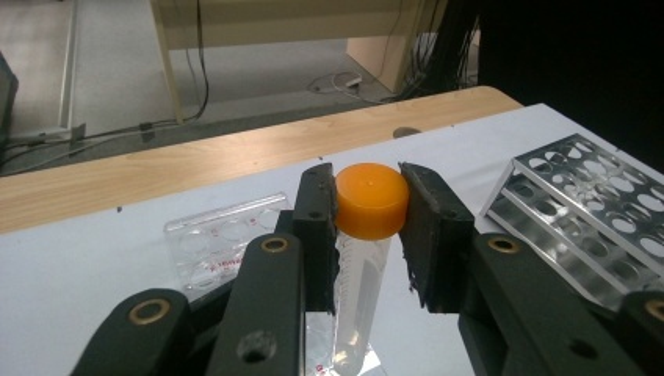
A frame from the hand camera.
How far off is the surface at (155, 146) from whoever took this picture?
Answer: 1.40 m.
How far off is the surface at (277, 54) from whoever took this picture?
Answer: 2.13 m.
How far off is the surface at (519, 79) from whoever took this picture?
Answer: 1.23 m.
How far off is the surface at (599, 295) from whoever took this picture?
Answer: 0.26 m.
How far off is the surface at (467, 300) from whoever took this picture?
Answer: 0.08 m.
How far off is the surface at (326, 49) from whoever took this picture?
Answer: 2.26 m.
